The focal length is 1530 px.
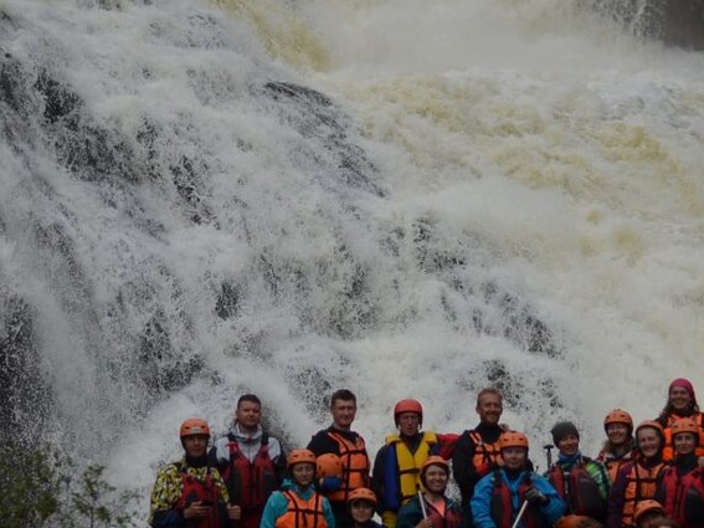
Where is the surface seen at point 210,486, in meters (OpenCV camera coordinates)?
(-0.90, 1.42, 9.84)

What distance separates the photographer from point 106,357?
1752 centimetres

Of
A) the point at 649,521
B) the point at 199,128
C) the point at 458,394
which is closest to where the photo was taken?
the point at 649,521

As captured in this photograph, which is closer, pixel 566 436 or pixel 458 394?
pixel 566 436

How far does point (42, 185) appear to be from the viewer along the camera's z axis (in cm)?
1916

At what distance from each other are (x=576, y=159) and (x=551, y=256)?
325cm

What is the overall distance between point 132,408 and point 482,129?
9057mm

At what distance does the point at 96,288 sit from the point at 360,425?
11.7 ft

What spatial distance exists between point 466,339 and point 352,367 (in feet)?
5.38

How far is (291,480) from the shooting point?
10051mm

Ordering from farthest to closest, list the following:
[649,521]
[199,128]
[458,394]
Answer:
[199,128] → [458,394] → [649,521]

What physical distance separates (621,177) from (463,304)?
5.82 m

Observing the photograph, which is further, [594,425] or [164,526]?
[594,425]

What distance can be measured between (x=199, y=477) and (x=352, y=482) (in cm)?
114

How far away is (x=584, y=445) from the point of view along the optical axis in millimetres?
17767

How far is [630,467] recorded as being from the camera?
10.1 m

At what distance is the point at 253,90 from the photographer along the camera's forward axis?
883 inches

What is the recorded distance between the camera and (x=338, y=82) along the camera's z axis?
25.2 meters

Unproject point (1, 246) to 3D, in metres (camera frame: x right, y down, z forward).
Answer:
(-4.04, -0.20, 17.95)

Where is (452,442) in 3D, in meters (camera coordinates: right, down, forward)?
(0.69, 1.23, 10.54)

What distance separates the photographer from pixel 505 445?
9.97m

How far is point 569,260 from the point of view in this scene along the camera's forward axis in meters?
21.1

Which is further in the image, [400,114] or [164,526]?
[400,114]
